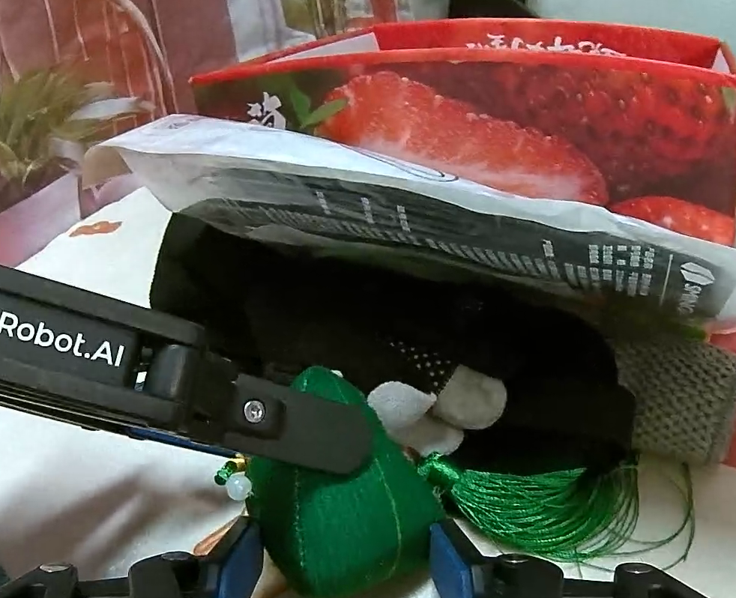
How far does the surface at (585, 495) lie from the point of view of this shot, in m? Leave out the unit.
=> 0.165
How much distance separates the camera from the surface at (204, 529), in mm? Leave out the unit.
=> 184
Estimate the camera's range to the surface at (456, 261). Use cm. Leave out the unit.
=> 18.3
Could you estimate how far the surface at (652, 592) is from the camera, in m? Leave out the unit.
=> 0.078
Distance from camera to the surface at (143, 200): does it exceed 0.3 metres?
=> Yes.
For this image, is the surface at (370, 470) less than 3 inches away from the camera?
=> No.
